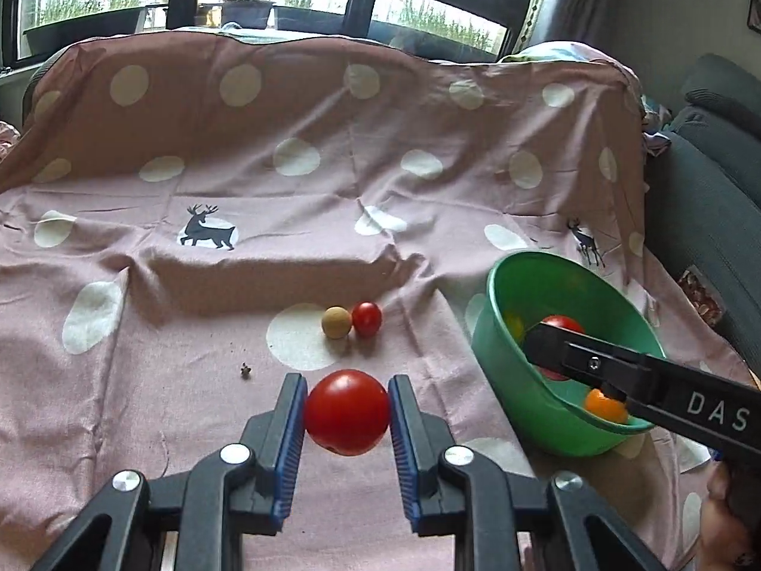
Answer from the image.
For the bowl and the pink dotted cloth, which is farther from the camera? Reply in plain English.
Comparing the pink dotted cloth and the bowl, the more distant object is the bowl.

How wide do my fingers need to spread to hold the red tomato at (349, 408)? Reply in plain English.
The width across the red tomato at (349, 408) works out to 2.6 cm.

How much distance lies between the smaller orange at (607, 408) and the red tomato at (349, 408), point to point? Reply in plain English.
The smaller orange at (607, 408) and the red tomato at (349, 408) sit about 26.8 cm from each other.

I'd like to know which is nearer the camera: the red tomato at (349, 408) or the tan ball. Reply in plain English.
Out of the red tomato at (349, 408) and the tan ball, closest to the camera is the red tomato.

Distance from the bowl at (531, 284) to the tan ball at (335, 321)? Reply in plain English.
A straight line from the tan ball at (335, 321) to the bowl at (531, 284) would be 20.1 cm long.

